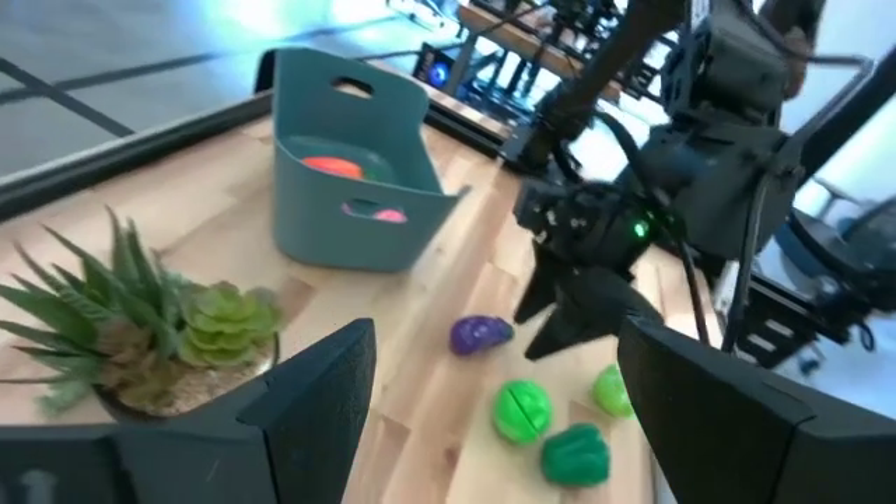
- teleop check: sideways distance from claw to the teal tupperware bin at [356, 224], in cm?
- Around 9.8 cm left.
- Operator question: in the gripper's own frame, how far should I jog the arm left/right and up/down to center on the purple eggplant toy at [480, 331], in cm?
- The alignment correction needed for the purple eggplant toy at [480, 331] in the gripper's frame is 1.6 cm right and 15.8 cm down.
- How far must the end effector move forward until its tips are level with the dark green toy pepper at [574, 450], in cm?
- About 19.3 cm along the axis.
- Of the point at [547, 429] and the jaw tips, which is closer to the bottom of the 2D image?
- The point at [547, 429] is closer to the bottom edge than the jaw tips.
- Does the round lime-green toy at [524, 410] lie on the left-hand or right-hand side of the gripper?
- That's right.
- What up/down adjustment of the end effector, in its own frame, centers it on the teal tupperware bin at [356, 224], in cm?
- The TCP, moving up or down in the tool frame to center on the teal tupperware bin at [356, 224], needs to go 5.8 cm down.
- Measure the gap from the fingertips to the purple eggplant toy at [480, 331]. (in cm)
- Around 32.7 cm, I'd say.
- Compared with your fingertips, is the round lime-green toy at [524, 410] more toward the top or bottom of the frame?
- The round lime-green toy at [524, 410] is nearer the bottom of the frame than the fingertips.
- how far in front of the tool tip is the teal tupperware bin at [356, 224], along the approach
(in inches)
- 11.8 in more.
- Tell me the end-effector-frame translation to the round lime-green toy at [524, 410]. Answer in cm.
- Using the gripper's own axes, the move from the fingertips to the round lime-green toy at [524, 410] is 4.7 cm right, 18.7 cm down and 20.6 cm forward.
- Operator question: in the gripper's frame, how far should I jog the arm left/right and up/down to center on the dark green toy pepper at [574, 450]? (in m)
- The gripper should go 0.088 m right and 0.215 m down.
